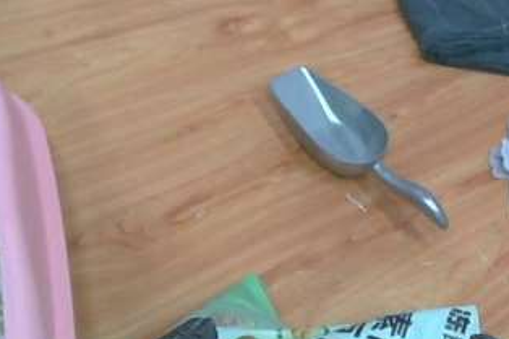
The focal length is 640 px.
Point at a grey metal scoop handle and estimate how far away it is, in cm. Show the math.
Position in the image: (414, 192)
Endpoints: (376, 162), (448, 220)
Span in the image = √((448 - 376)² + (220 - 162)²) = 92 px
Physical span ≈ 9.3 cm
Distance from the camera = focal length · physical span / span in the image = 640 · 9.3 / 92 = 64.7 cm
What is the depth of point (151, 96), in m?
0.633
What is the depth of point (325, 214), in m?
0.625
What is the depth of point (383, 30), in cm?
78.0
